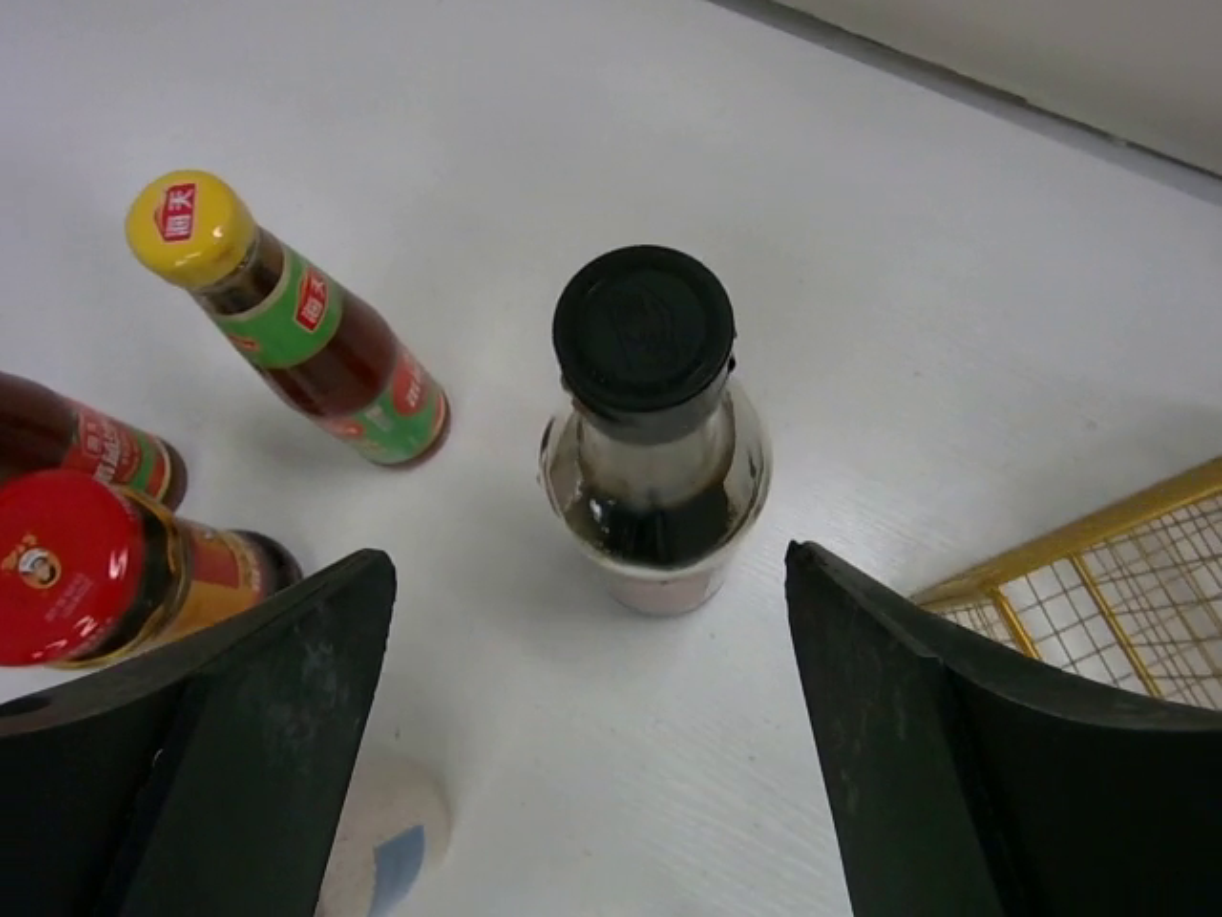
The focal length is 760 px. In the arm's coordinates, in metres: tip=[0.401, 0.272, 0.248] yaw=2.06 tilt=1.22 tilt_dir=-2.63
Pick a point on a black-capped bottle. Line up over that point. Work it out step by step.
Black-capped bottle: pixel (644, 459)
Spot straight below the gripper: (636, 660)
Offset right in the picture ≈ 0.011 m
Offset up in the picture ≈ 0.020 m
Picture right, in the arm's axes = (cos(yaw), sin(yaw)) = (cos(2.06), sin(2.06)) = (-0.470, 0.883)
Picture up, in the arm's axes = (-sin(yaw), cos(yaw)) = (-0.883, -0.470)
Move = offset right × picture right + offset up × picture up = 0.011 × (-0.470, 0.883) + 0.020 × (-0.883, -0.470) = (-0.023, 0.000) m
Goal = tip + move = (0.401, 0.272) + (-0.023, 0.000) = (0.378, 0.272) m
Length of the move = √((-0.023)² + 0.000²) = 0.023 m
Lined up to begin with (within 0.02 m)? 0.023 ≥ 0.02, so no
